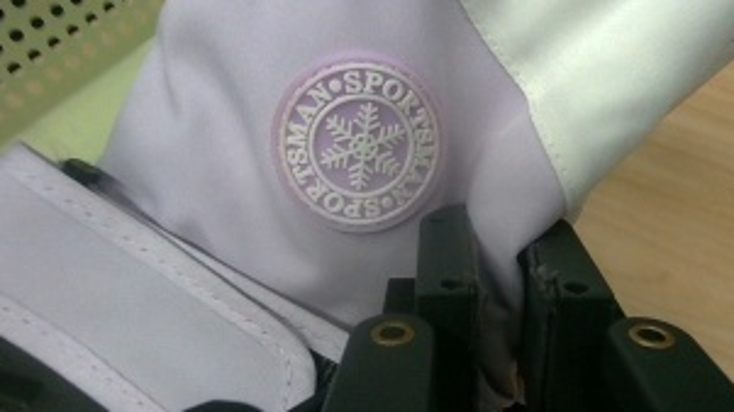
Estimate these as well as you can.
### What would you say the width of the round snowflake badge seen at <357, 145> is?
approximately 2.8 cm

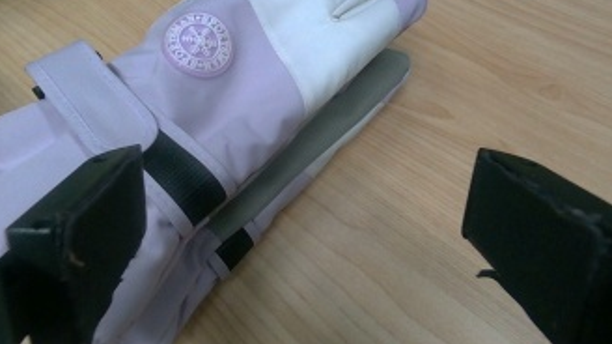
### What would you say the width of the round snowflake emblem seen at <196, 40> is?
approximately 2.7 cm

